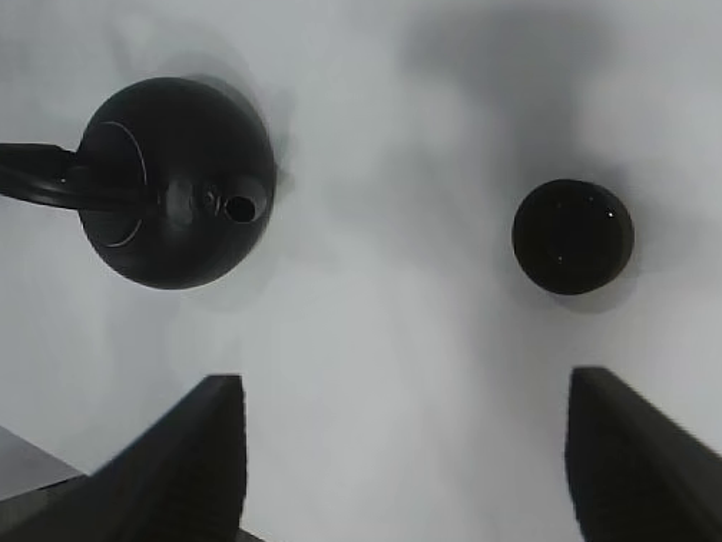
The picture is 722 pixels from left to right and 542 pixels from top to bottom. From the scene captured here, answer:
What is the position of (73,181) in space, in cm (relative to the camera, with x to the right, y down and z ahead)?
(-14.1, -4.4, 35.8)

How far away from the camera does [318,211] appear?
0.426 meters

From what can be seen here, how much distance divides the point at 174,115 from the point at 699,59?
0.879ft

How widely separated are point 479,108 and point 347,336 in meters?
0.151

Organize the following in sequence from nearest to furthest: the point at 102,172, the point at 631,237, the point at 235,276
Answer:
the point at 631,237
the point at 102,172
the point at 235,276

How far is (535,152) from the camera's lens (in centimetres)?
34.0

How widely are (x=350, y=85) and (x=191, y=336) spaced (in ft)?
0.692

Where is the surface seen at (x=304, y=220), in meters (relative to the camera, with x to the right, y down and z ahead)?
(-0.034, -0.031, 0.433)

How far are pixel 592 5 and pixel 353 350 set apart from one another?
0.223 meters

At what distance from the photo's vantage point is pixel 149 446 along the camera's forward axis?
9.4 cm

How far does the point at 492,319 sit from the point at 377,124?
125mm

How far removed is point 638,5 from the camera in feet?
1.004

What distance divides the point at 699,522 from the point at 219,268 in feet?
1.226

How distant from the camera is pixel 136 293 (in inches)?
21.10

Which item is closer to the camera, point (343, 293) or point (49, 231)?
point (343, 293)

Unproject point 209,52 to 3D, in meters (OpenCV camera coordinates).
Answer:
(-0.100, -0.144, 0.471)

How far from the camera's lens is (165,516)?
0.287 feet

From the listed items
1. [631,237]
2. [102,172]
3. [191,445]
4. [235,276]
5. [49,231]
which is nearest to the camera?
[191,445]

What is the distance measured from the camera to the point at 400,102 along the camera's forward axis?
38.5 centimetres

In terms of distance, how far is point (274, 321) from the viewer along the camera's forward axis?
0.454 m

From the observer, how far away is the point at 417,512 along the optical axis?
15.70 inches

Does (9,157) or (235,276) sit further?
(235,276)

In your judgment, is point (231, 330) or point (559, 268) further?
point (231, 330)
